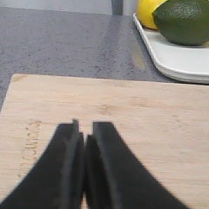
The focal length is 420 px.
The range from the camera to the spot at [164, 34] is 55cm.
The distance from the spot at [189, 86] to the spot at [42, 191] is 33cm.
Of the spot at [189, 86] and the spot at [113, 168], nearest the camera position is the spot at [113, 168].
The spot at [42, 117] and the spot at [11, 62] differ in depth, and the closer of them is the spot at [42, 117].
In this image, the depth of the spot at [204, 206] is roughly 25cm.
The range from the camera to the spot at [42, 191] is 8cm.
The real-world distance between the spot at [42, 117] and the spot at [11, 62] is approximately 16cm.
